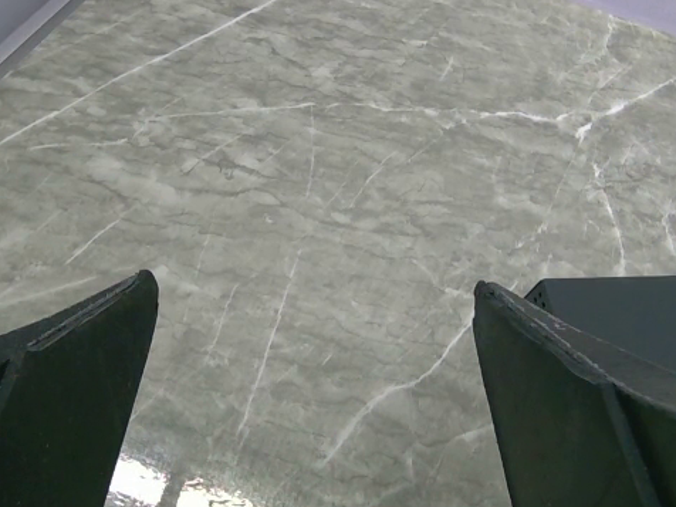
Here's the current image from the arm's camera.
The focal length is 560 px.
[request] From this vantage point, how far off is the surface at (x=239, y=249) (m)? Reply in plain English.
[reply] Relative to the camera, the surface at (x=239, y=249) sits at a depth of 0.262 m.
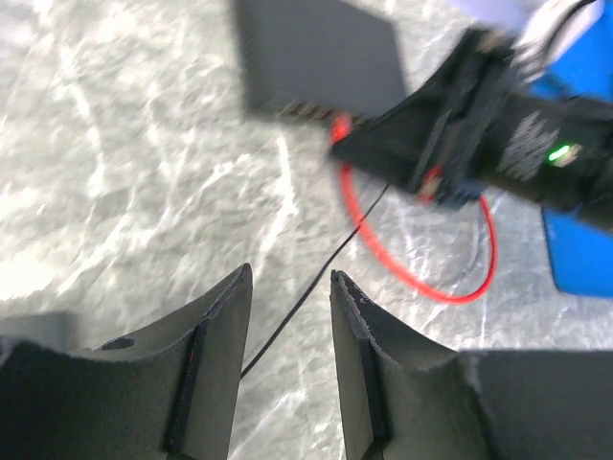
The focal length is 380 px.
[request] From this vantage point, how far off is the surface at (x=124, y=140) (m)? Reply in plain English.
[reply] Relative to the camera, the surface at (x=124, y=140) sits at a depth of 0.215 m.
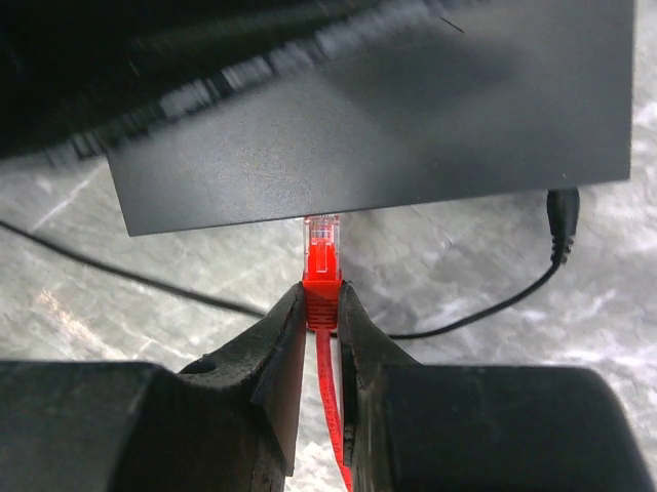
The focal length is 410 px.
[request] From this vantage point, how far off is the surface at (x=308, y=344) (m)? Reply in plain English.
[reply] Relative to the camera, the surface at (x=308, y=344) sits at a depth of 0.169 m.
